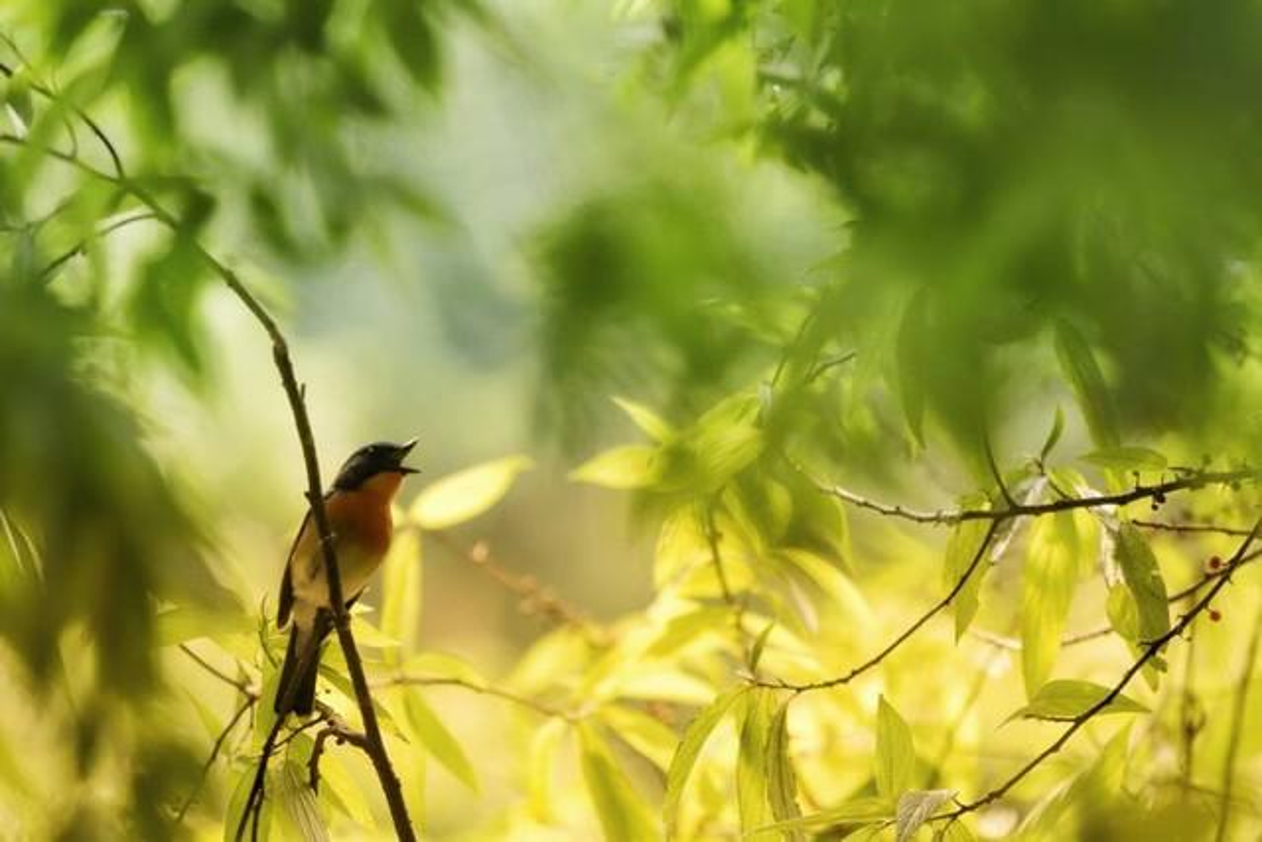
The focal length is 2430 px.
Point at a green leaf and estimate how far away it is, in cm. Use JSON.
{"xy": [1046, 594], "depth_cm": 110.2}
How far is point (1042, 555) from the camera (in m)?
1.11
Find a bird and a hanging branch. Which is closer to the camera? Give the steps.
Bird: pixel (353, 562), depth: about 126.8 cm
Hanging branch: pixel (1034, 507), depth: about 99.1 cm
Compare the depths: 99.1 < 126.8
Answer: hanging branch
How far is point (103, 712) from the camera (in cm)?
82.2
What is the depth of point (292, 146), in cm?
84.7
